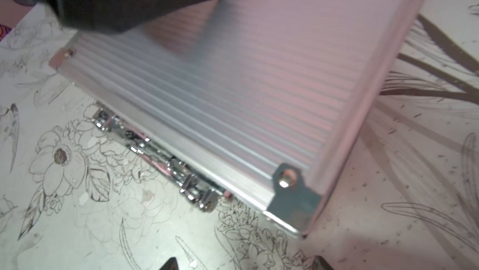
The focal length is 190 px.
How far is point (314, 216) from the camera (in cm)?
6.4
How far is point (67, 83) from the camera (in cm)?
24.3
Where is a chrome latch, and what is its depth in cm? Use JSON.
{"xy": [202, 192], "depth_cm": 12.8}
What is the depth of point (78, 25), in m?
0.071
